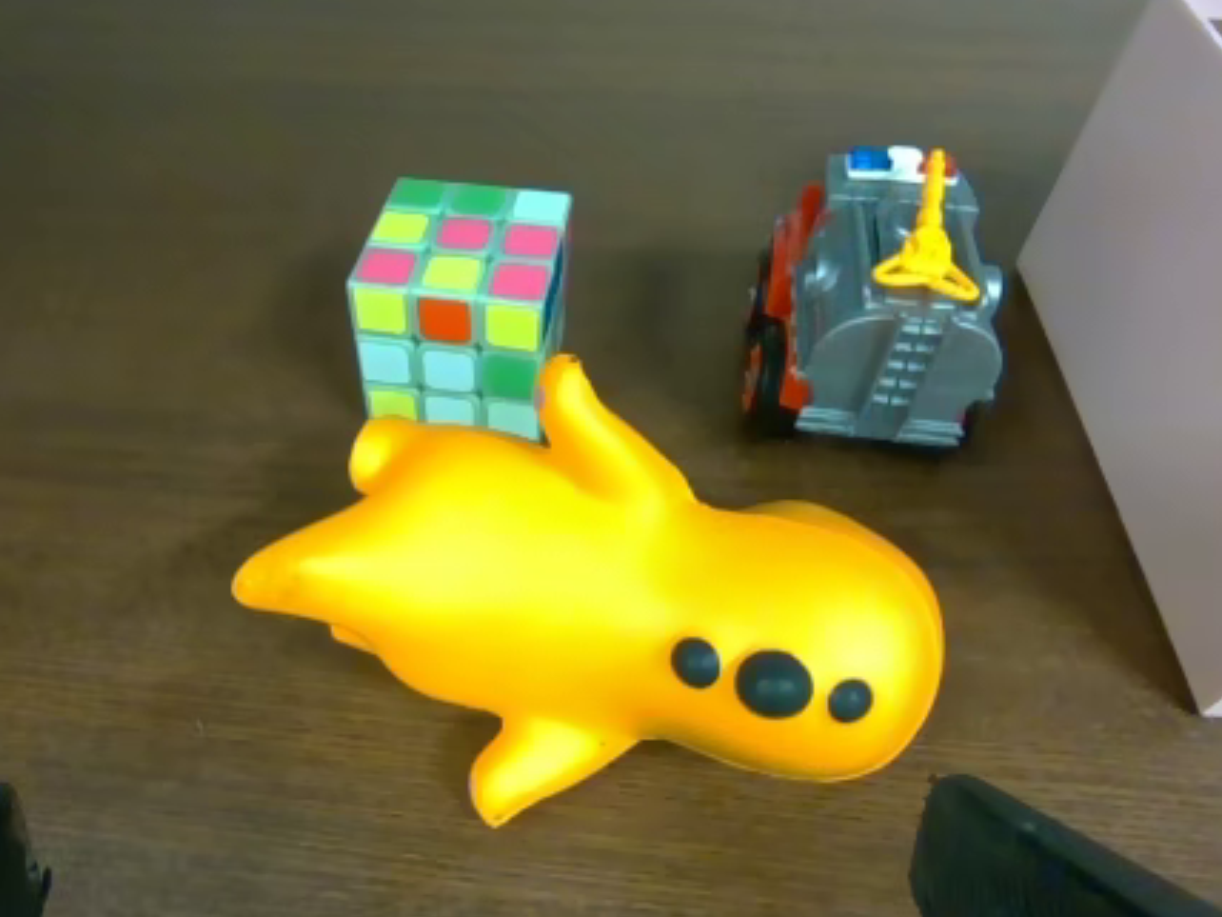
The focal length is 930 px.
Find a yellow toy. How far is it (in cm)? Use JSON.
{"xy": [612, 612], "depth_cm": 18.7}
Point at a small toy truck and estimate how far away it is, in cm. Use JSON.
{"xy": [872, 304], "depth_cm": 22.7}
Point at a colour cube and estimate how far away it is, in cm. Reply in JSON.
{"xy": [461, 269], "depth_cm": 25.8}
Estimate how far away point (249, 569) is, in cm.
18.8
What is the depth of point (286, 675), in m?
0.24
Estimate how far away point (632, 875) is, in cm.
20.6
